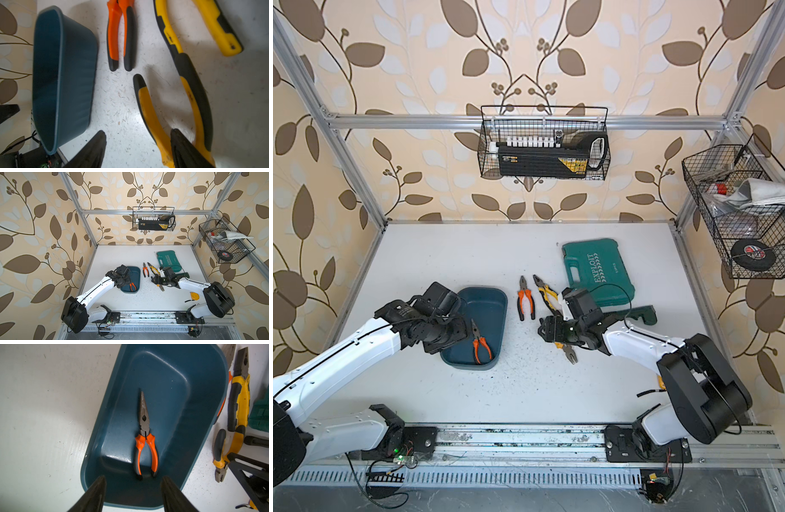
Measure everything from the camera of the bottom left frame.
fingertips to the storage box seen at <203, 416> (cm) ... 15.6
